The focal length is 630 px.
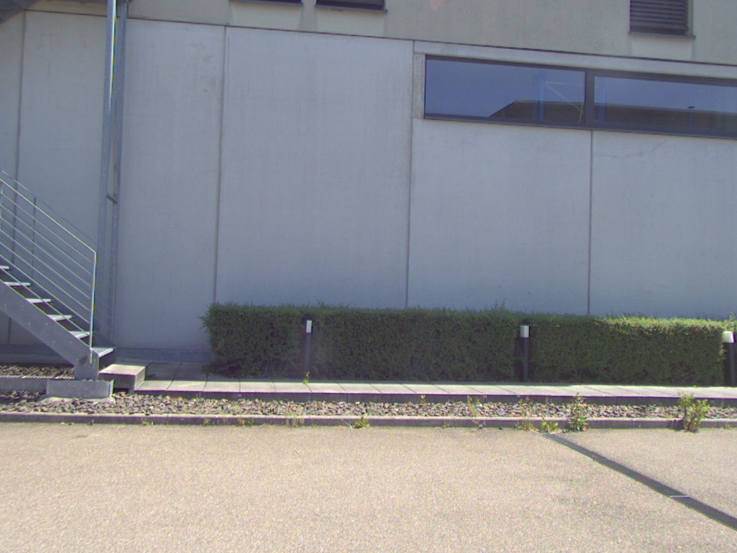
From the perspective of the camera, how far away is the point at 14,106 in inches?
333

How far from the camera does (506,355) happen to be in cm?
859

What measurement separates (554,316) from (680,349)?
187 cm

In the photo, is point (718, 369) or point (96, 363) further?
point (718, 369)

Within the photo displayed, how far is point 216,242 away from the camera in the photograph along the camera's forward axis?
9.03 meters

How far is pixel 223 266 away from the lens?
9049 millimetres

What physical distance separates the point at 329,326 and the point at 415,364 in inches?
49.4

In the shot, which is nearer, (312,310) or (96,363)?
(96,363)

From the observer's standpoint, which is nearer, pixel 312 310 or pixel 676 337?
pixel 312 310

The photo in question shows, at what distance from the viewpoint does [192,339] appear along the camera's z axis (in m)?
8.95

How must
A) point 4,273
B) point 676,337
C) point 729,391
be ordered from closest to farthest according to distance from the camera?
point 4,273 < point 729,391 < point 676,337

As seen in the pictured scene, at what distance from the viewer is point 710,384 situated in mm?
8821

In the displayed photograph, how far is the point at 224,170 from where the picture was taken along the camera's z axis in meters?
9.05

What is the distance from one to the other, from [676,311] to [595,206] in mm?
2035

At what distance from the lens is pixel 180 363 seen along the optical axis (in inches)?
334

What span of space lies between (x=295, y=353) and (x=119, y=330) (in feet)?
8.87

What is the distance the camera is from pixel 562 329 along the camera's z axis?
8734mm

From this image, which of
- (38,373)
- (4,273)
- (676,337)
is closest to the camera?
(38,373)

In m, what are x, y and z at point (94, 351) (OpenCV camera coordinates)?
(-2.95, 0.79, 6.52)

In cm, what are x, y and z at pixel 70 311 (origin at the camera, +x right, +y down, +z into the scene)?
(-368, 41, 742)

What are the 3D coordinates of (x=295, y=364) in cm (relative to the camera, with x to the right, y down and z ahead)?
(-96, 110, 812)

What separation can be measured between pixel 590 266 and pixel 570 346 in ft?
6.29

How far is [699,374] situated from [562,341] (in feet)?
6.65
